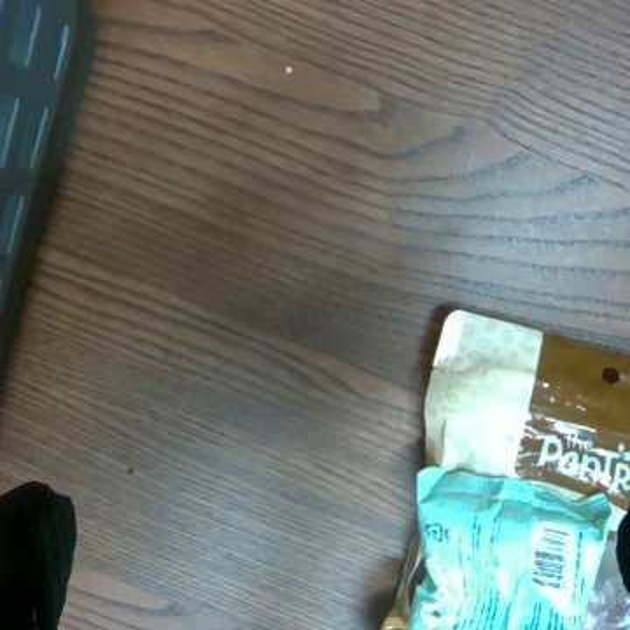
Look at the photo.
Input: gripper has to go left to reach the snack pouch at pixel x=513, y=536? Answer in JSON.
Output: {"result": false}
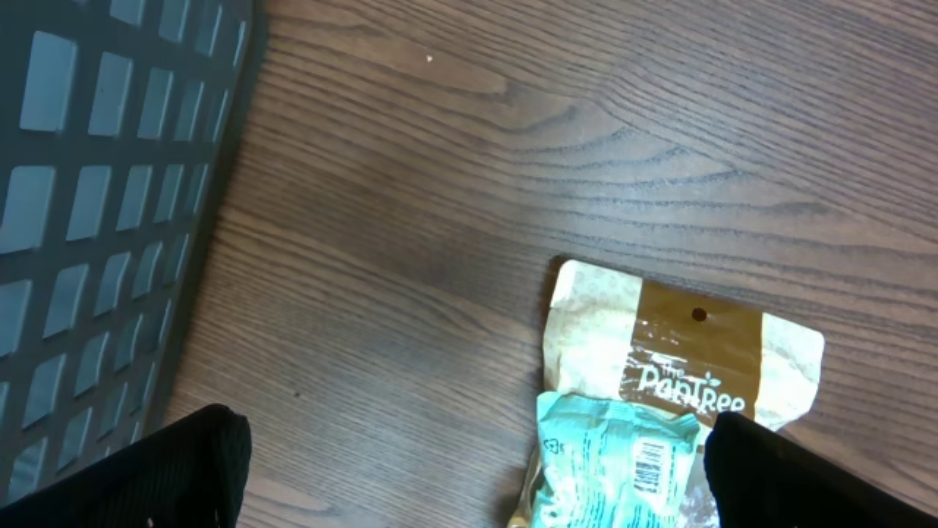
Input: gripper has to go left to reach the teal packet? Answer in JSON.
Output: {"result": false}
